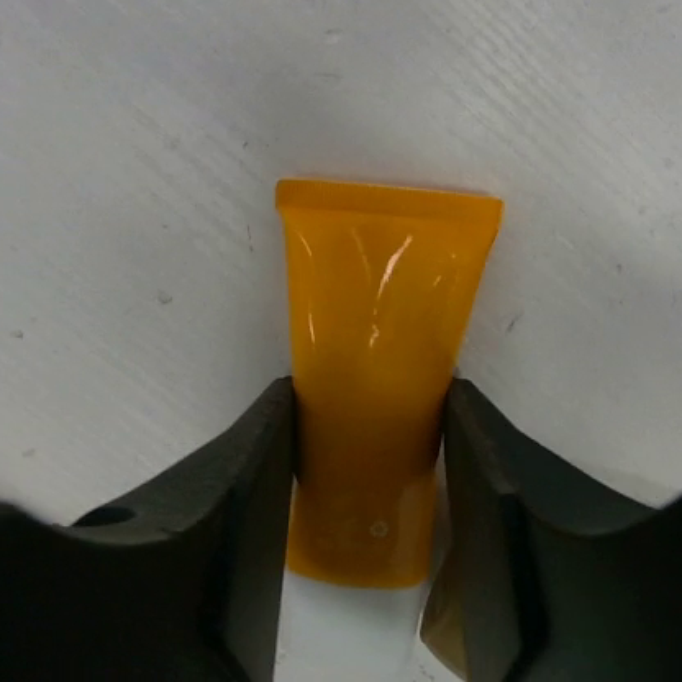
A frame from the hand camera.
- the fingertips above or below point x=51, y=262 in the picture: below
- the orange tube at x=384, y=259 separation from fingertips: 1.7 inches
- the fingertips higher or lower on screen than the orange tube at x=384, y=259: lower
